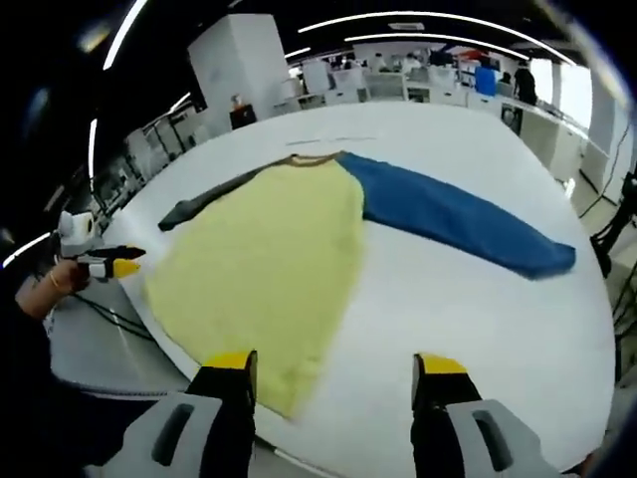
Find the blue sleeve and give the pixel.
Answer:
(448,218)

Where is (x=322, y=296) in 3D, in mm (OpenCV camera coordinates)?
(-6, 38, 197)

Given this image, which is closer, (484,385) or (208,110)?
(484,385)

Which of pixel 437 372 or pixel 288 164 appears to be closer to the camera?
pixel 437 372

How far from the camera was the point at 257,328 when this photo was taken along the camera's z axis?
0.190 meters

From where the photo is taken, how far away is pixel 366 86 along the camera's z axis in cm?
169.8

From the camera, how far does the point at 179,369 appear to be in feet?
0.573

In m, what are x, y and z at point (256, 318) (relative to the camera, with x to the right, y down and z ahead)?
(-0.074, 0.063, 0.198)

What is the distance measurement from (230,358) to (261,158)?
0.567 meters

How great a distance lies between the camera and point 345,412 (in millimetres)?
127

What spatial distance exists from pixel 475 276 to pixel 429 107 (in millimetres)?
834

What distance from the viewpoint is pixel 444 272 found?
186 mm

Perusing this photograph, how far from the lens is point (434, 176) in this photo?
0.294m

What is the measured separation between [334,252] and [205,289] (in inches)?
6.95

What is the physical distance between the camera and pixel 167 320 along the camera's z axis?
22.3 centimetres

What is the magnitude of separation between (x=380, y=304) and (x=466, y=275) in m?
0.092

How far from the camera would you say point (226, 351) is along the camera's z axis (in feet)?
0.589

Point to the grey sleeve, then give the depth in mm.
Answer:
(185,211), 417 mm

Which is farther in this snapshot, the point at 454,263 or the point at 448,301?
the point at 454,263
